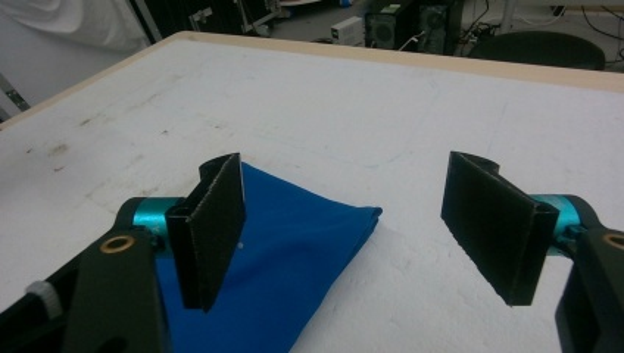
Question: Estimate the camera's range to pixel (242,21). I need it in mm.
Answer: 2161 mm

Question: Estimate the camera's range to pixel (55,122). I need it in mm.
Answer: 505 mm

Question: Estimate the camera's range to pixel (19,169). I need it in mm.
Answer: 420 mm

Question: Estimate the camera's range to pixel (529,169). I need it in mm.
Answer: 269 mm

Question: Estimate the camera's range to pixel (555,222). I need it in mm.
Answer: 69 mm

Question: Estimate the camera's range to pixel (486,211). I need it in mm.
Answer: 84 mm

